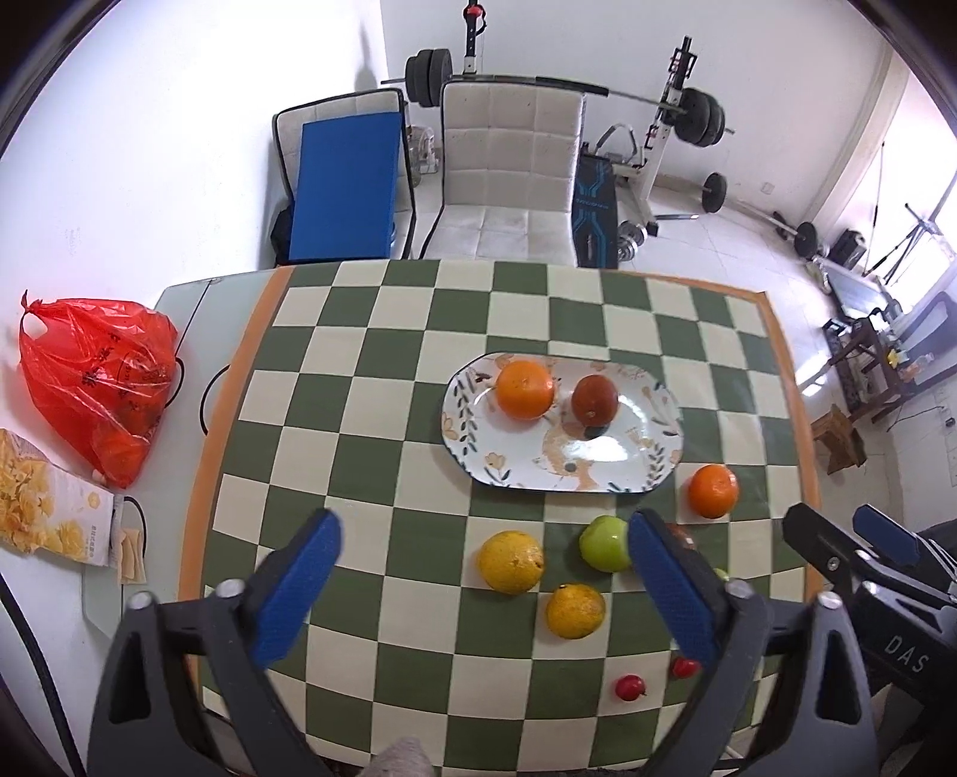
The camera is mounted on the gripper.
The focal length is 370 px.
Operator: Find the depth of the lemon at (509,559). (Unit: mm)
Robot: 295 millimeters from the camera.
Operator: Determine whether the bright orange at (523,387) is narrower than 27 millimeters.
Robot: No.
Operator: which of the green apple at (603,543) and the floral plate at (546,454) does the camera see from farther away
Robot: The floral plate, it's more distant.
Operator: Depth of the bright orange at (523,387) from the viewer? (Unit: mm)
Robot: It's about 365 millimeters away.
